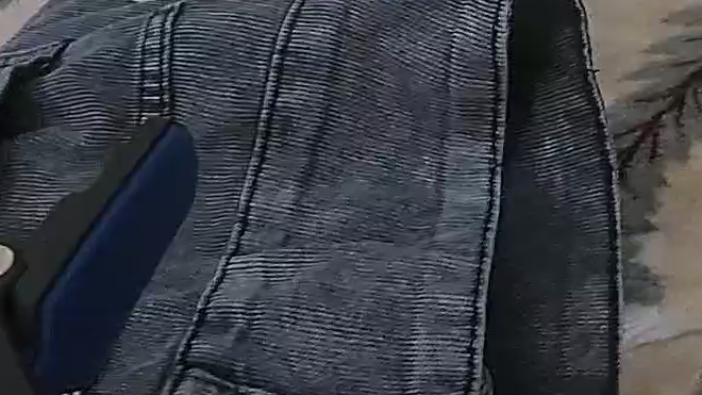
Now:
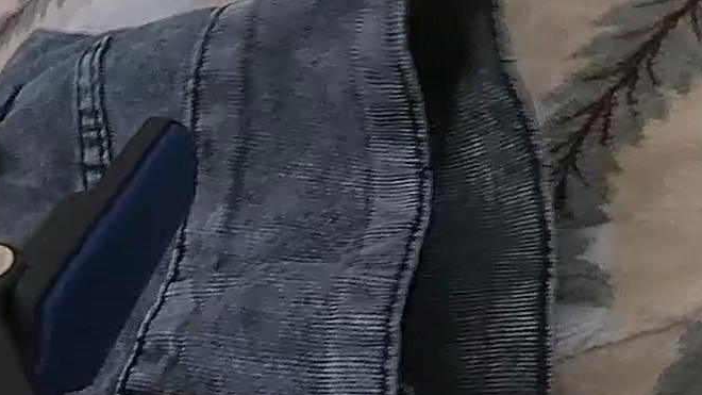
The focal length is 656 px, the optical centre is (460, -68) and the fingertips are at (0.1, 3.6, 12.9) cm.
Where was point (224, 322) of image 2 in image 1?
[303, 297]
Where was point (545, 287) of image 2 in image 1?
[614, 281]
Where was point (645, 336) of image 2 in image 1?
[691, 335]
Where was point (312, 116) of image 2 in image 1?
[391, 105]
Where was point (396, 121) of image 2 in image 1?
[479, 117]
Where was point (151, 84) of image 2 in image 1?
[230, 54]
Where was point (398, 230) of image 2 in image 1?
[471, 220]
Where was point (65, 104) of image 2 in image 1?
[126, 64]
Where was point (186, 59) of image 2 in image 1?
[272, 33]
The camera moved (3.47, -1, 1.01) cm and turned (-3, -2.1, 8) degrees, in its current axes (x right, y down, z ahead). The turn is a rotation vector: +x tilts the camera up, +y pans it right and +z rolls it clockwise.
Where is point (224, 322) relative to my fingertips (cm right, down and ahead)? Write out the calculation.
In image 1: (303, 297)
Lens distortion: too large to triangulate
Depth by eye ≈ 12.5 cm
Right of the camera ≈ -5.4 cm
Down from the camera ≈ 9.0 cm
Offset = (right, down, depth) − fingertips = (-5.4, 9.0, 12.5) − (0.1, 3.6, 12.9) = (-5.5, 5.4, -0.4) cm
Would closing now pinch that exact spot? no
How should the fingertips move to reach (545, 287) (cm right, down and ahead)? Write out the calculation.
In image 1: (614, 281)
Lens distortion: too large to triangulate
Depth by eye ≈ 13.5 cm
Right of the camera ≈ 2.0 cm
Down from the camera ≈ 8.2 cm
Offset = (right, down, depth) − fingertips = (2.0, 8.2, 13.5) − (0.1, 3.6, 12.9) = (1.9, 4.6, 0.6) cm
Would closing now pinch that exact spot? no
